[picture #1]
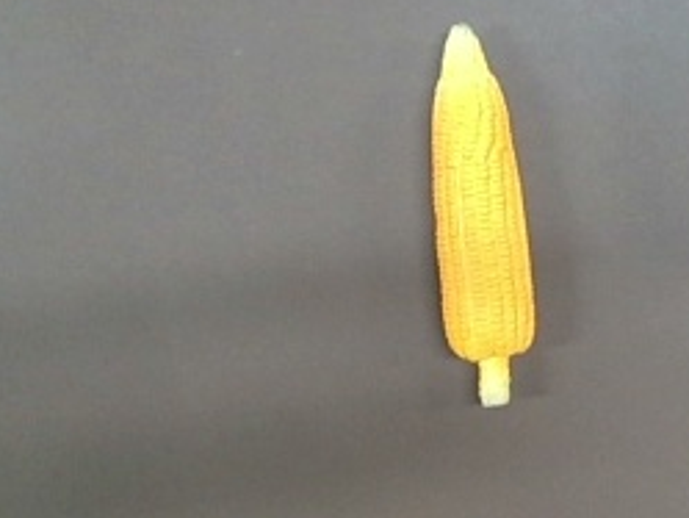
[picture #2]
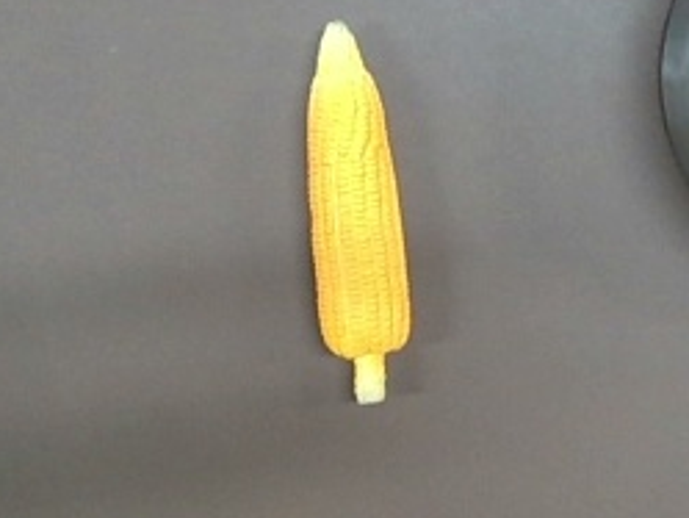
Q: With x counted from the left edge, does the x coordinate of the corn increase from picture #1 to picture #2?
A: no
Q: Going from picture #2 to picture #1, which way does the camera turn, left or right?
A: left
